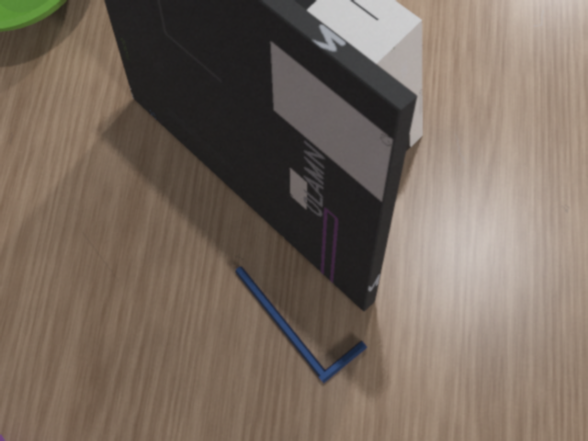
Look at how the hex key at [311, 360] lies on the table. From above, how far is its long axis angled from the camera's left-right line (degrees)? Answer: Approximately 52°
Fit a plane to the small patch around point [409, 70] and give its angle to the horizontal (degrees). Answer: Approximately 90°
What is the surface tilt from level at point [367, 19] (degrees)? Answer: Approximately 0°
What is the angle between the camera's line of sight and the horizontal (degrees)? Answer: Approximately 67°
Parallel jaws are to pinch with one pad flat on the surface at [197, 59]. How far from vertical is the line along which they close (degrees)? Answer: Approximately 79°
